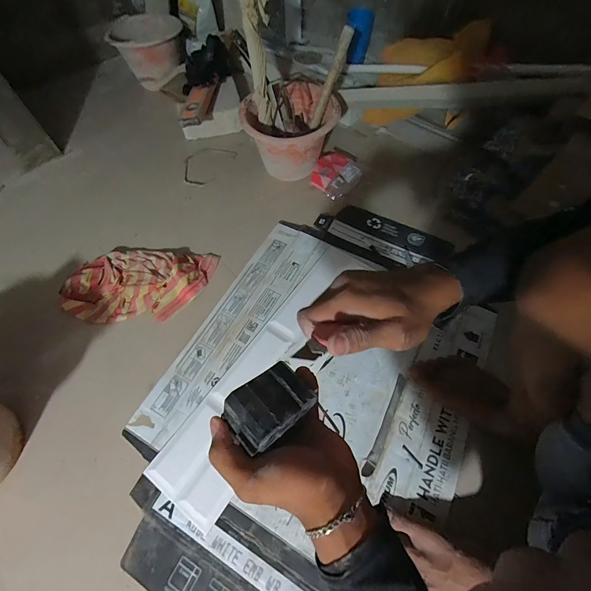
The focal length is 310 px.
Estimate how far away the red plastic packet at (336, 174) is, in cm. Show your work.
Edge pixels: (349, 155), (323, 192)
Real size ~ 12.7 cm
Size in the image = sqrt((349 - 323)**2 + (192 - 155)**2) = 45 px
Distance from the camera = focal length * real size / size in the image = 310 * 12.7 / 45 = 87.5 cm
